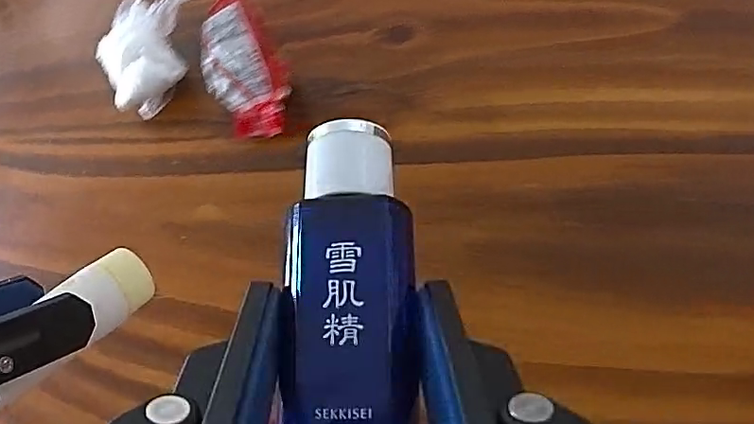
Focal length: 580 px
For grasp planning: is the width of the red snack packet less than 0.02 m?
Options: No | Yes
No
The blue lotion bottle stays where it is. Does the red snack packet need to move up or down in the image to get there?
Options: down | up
down
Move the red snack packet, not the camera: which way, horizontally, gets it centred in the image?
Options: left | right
right
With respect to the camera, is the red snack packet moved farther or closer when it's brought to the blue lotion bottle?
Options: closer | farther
closer
